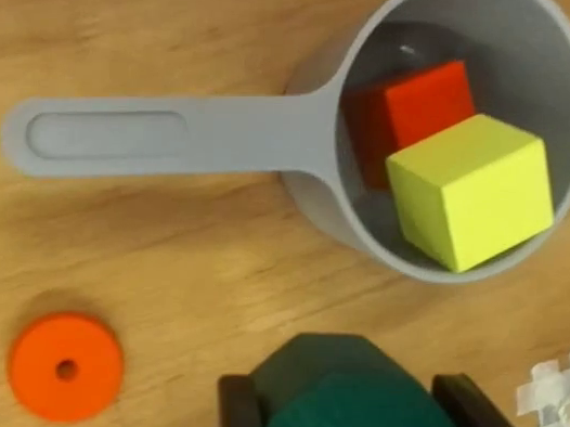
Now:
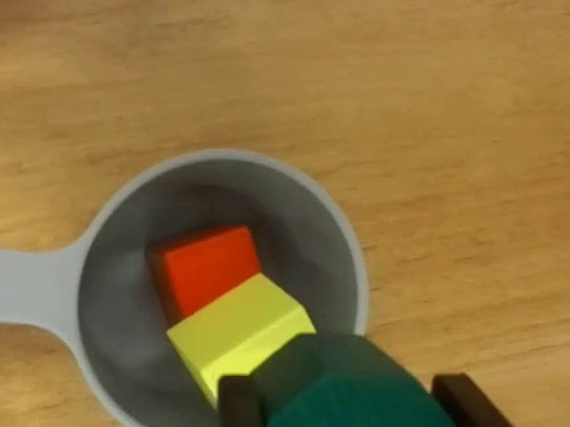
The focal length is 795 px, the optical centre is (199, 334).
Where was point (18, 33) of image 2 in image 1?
out of view
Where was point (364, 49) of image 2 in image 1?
out of view
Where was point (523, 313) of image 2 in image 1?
out of view
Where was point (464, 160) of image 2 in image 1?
out of view
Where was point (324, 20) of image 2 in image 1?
out of view
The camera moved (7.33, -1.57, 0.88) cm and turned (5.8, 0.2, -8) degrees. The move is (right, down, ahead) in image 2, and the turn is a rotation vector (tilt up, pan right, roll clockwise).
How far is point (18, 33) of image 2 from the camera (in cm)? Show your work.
Match in image 1: out of view, so can't triangulate
Estimated depth ≈ 25.0 cm
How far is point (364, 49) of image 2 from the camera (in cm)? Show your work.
Match in image 1: out of view, so can't triangulate
Estimated depth ≈ 28.0 cm
